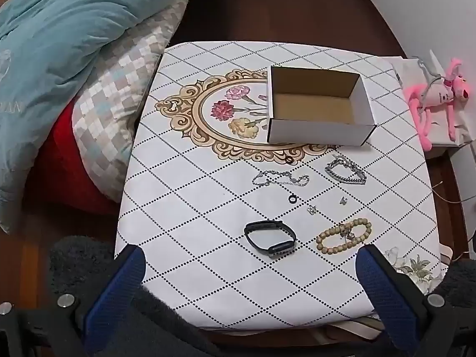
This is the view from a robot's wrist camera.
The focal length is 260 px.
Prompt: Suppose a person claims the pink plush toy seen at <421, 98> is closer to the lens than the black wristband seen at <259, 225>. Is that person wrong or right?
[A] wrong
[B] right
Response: [A] wrong

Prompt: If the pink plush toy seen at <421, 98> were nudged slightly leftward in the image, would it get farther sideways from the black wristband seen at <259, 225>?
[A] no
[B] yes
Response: [A] no

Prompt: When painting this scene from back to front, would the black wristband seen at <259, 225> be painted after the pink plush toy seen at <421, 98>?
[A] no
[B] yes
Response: [B] yes

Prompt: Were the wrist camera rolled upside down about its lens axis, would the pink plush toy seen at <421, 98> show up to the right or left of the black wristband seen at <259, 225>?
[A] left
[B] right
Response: [A] left

